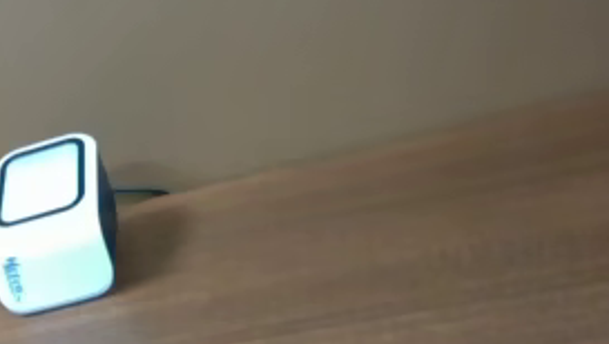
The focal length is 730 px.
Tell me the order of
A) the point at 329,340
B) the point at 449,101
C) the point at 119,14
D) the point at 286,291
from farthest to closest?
the point at 449,101
the point at 119,14
the point at 286,291
the point at 329,340

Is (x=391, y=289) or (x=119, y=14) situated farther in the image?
(x=119, y=14)

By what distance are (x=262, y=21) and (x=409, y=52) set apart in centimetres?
11.9

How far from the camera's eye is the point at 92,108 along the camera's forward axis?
23.37 inches

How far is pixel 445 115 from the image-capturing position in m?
0.62

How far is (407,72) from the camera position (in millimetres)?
604

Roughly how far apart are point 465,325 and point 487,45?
27.7cm

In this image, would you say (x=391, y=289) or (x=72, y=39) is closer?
(x=391, y=289)

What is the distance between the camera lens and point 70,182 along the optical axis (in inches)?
20.38

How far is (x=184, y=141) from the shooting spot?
613 millimetres

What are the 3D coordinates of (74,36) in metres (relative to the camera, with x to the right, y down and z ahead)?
(-0.186, -0.109, 0.567)

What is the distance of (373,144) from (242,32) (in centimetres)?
14.6

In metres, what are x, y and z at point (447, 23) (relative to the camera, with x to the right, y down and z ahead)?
(0.106, -0.114, 0.590)

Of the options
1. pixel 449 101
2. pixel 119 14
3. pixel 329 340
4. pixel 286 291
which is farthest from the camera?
pixel 449 101

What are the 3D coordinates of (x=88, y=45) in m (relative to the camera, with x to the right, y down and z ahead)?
(-0.176, -0.103, 0.572)

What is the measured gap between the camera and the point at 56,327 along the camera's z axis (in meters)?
0.48

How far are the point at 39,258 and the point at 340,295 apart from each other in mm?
208

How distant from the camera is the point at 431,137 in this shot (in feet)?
2.01

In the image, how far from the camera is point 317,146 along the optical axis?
0.62 m

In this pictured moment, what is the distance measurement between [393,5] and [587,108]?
0.17 meters

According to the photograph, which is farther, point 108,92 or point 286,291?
point 108,92

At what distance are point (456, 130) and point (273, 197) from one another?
6.24 inches

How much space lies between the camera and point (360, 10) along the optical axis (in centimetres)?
57.9
